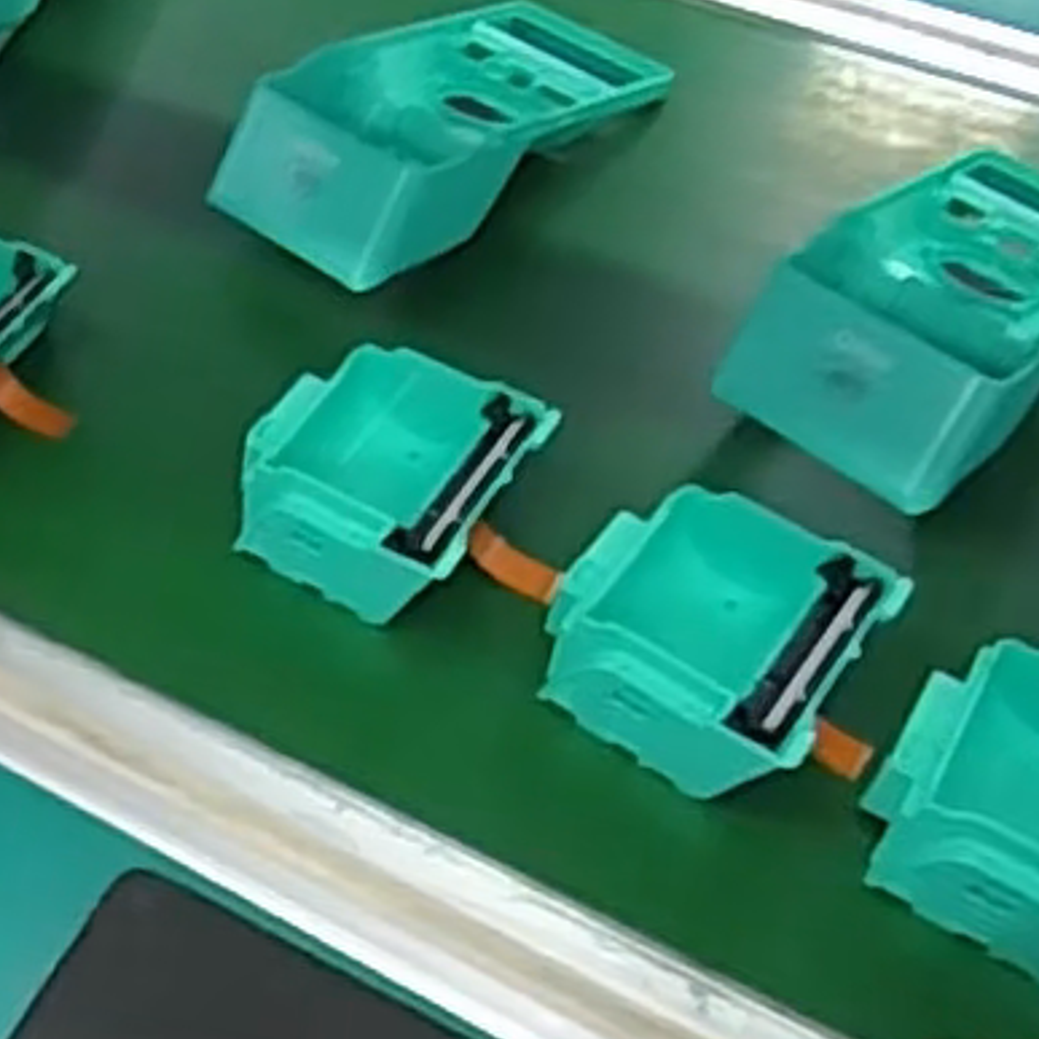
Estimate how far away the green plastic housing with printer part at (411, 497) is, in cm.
49.5
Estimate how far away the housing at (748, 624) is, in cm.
45.8
